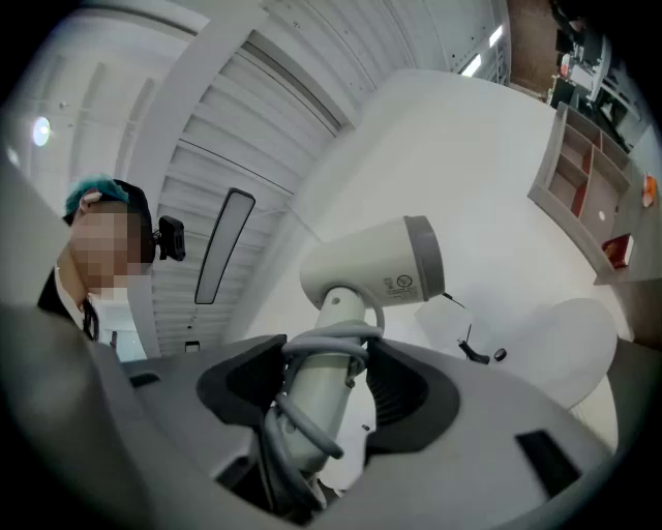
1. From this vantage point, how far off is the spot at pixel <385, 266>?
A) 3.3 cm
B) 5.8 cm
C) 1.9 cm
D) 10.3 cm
D) 10.3 cm
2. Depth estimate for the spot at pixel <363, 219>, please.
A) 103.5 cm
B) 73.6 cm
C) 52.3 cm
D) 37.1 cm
A) 103.5 cm
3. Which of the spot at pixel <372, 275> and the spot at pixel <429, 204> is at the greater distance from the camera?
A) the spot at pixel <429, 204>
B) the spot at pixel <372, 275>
A) the spot at pixel <429, 204>
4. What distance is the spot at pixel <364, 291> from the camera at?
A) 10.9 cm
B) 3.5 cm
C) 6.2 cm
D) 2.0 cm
A) 10.9 cm
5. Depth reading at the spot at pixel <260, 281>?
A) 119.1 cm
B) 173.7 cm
B) 173.7 cm
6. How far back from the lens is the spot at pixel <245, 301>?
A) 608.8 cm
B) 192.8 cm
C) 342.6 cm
B) 192.8 cm
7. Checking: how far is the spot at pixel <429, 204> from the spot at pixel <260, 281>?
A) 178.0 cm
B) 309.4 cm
A) 178.0 cm
